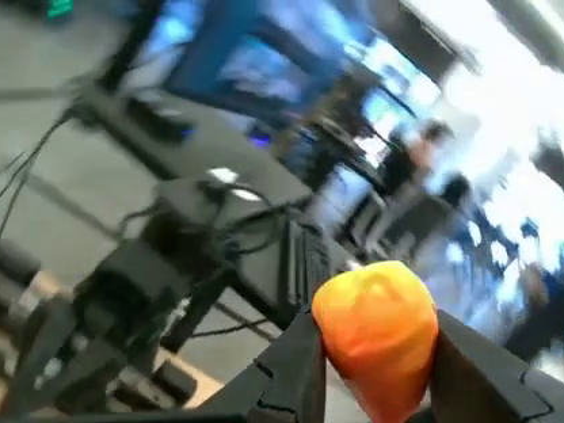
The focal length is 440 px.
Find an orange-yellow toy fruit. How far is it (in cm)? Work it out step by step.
Pixel: (374, 307)
Opposite edges: (343, 274), (424, 391)
Span in the image = sqrt((424 - 343)**2 + (391 - 274)**2) = 142 px
Physical span ~ 3.1 cm
Depth = focal length * physical span / span in the image = 440 * 3.1 / 142 = 9.6 cm
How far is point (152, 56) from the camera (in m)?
0.946
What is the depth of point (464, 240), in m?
3.942
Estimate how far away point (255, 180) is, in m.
1.145
